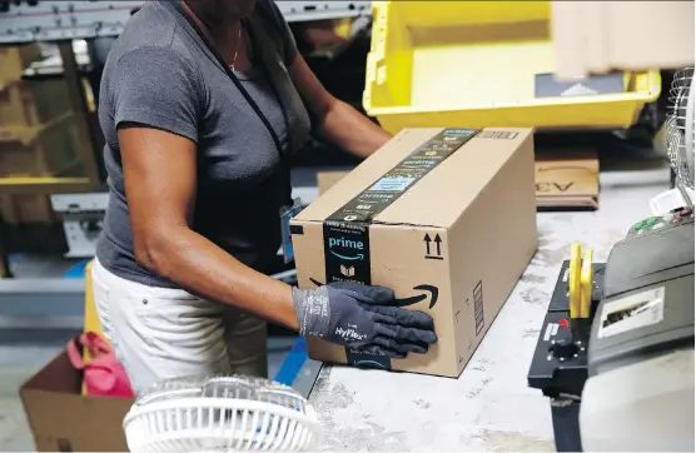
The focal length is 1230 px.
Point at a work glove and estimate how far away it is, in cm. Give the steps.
Location: (363, 319)
Edge pixels: (293, 302), (436, 338)
Span in the image = sqrt((436 - 293)**2 + (338 - 302)**2) = 147 px
Physical span ~ 25.0 cm
Depth = focal length * physical span / span in the image = 1230 * 25.0 / 147 = 209.2 cm
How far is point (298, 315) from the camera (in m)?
2.089
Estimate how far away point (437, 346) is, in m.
2.104
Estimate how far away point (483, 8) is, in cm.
304.1
